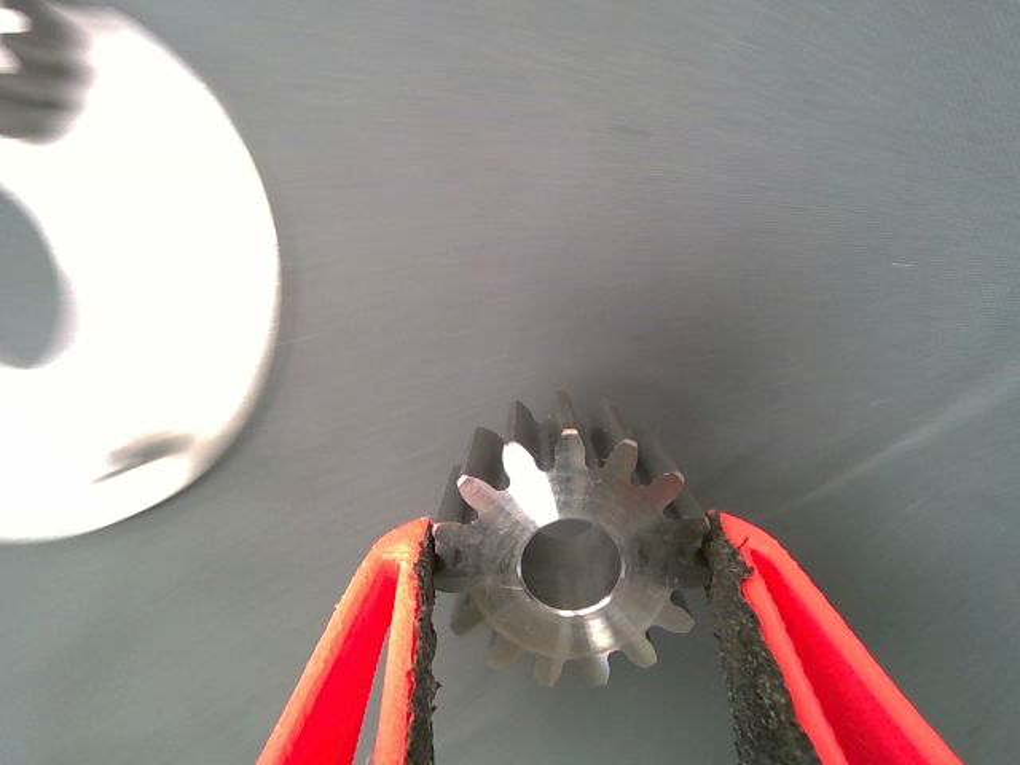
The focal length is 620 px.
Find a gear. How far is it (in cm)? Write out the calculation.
Pixel: (576, 557)
Endpoints: (435, 539), (702, 539)
Span in pixels = 702 - 435 = 267 px
Physical span ≈ 3.8 cm
Depth = focal length × physical span / span in pixels = 620 × 3.8 / 267 = 8.8 cm
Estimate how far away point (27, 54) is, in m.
0.130
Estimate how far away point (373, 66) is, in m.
0.138
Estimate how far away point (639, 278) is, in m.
0.145
